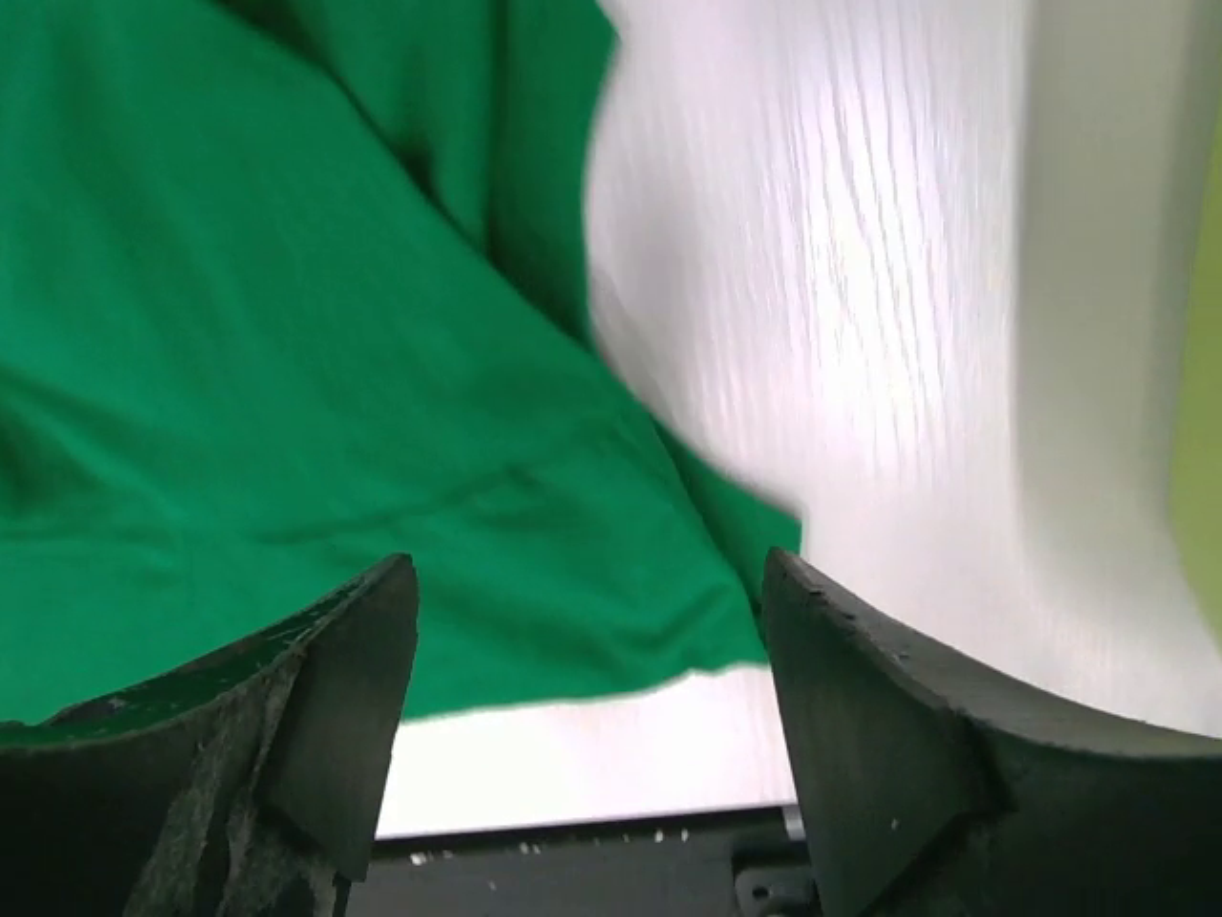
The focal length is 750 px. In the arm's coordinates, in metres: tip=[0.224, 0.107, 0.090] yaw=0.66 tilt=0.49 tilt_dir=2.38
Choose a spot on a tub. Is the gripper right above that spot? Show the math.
Tub: pixel (1211, 421)
Where the gripper would land: (616, 439)
Gap right in the picture ≈ 0.163 m
Gap up in the picture ≈ 0.011 m
Picture right, in the arm's axes = (cos(yaw), sin(yaw)) = (cos(0.66), sin(0.66)) = (0.790, 0.613)
Picture up, in the arm's axes = (-sin(yaw), cos(yaw)) = (-0.613, 0.790)
Move = gap right * picture right + gap up * picture up = 0.163 * (0.790, 0.613) + 0.011 * (-0.613, 0.790) = (0.122, 0.109) m
Target = tip + move = (0.224, 0.107) + (0.122, 0.109) = (0.346, 0.216) m
Length of the move = sqrt(0.122^2 + 0.109^2) = 0.164 m
Lined up (within 0.02 m)? 0.164 >= 0.02, so no
